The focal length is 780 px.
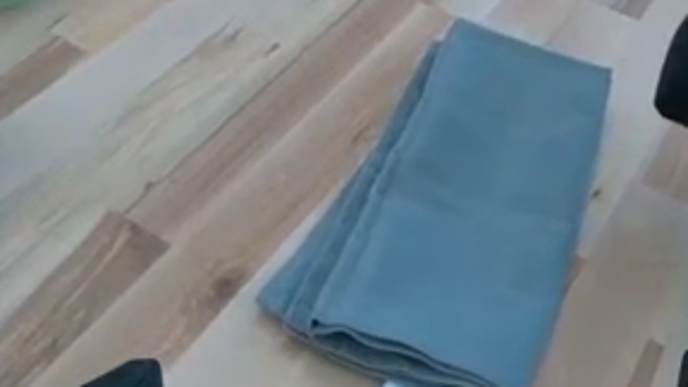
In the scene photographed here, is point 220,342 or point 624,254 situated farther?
point 624,254

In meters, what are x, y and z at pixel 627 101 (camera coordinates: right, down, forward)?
(0.179, -0.057, 0.492)

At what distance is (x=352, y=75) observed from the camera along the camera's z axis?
48.5 cm

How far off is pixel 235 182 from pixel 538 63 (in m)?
0.190

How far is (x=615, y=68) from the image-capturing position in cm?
51.4

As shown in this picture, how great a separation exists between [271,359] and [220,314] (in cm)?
3.4

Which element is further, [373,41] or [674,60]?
[373,41]

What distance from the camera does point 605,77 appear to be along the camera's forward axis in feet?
1.509

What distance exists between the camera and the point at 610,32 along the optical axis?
21.25 inches

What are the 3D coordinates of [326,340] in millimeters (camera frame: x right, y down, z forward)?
(-8, 65, 340)

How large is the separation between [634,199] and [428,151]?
122 millimetres

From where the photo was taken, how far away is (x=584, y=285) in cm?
39.1

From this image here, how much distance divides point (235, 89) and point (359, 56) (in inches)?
3.32

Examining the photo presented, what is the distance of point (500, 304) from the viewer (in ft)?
1.178

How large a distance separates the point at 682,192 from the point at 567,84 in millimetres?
90

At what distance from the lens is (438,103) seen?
0.431 m

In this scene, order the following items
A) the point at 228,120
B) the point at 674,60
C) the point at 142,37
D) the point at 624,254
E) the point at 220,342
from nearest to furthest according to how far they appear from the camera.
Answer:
1. the point at 220,342
2. the point at 674,60
3. the point at 624,254
4. the point at 228,120
5. the point at 142,37

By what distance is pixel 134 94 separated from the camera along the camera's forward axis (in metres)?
0.457

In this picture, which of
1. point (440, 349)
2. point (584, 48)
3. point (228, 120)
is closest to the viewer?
point (440, 349)

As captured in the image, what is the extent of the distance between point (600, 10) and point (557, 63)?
12.0cm

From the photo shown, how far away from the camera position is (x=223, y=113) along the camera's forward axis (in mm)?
452

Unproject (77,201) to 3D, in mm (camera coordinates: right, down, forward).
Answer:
(-137, 5, 399)

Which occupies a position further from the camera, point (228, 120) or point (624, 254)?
point (228, 120)
